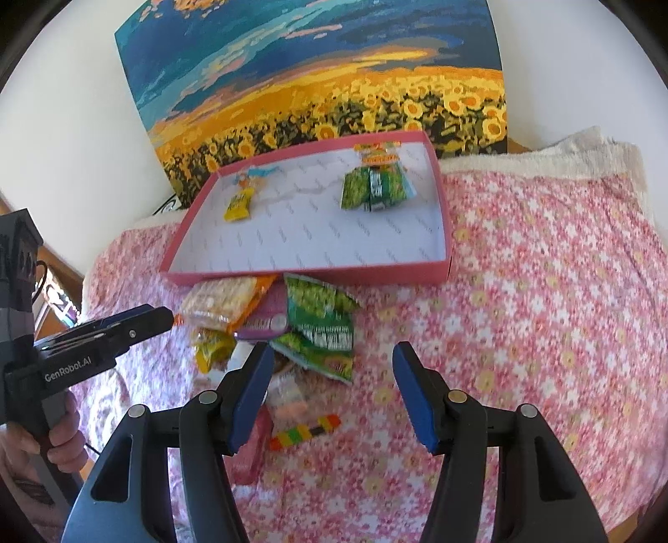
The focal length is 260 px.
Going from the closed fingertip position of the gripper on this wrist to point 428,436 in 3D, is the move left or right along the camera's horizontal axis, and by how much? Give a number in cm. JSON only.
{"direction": "right", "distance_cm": 2.8}

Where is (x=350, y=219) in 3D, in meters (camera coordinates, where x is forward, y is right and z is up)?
(0.229, 0.014, 0.055)

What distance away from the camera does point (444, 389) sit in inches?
3.05

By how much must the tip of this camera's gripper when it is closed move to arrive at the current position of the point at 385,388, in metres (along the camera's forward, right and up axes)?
(0.025, 0.032, -0.034)

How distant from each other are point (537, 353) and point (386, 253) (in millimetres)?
141

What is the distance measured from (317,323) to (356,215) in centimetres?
11.4

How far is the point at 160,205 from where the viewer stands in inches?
16.21

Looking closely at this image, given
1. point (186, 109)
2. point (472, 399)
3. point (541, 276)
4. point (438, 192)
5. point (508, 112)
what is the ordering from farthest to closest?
point (186, 109) > point (508, 112) > point (438, 192) > point (541, 276) > point (472, 399)

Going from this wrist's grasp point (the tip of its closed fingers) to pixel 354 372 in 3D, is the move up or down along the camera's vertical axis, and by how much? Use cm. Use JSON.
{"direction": "down", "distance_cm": 2.6}

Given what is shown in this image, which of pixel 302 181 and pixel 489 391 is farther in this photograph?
pixel 302 181

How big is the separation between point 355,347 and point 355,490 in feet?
0.328

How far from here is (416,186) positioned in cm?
22.8

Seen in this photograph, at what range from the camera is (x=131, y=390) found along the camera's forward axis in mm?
207

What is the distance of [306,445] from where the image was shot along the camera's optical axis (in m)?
0.144

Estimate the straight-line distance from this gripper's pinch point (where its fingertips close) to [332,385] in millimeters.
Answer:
49

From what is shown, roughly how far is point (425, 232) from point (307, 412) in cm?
16.4

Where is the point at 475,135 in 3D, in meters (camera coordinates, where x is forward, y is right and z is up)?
(0.230, 0.163, 0.166)

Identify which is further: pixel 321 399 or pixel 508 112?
pixel 508 112

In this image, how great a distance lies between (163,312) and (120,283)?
263mm

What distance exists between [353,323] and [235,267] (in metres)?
0.134

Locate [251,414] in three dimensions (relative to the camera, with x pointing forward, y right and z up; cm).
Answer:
(7.8, -2.9, -4.7)

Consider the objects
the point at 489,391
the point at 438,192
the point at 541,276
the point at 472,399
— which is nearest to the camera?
the point at 472,399

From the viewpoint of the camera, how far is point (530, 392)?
119mm

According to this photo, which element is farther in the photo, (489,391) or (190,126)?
(190,126)

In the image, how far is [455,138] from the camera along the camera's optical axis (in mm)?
239

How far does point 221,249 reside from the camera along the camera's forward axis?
262 mm

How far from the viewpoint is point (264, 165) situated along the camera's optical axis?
0.978 ft
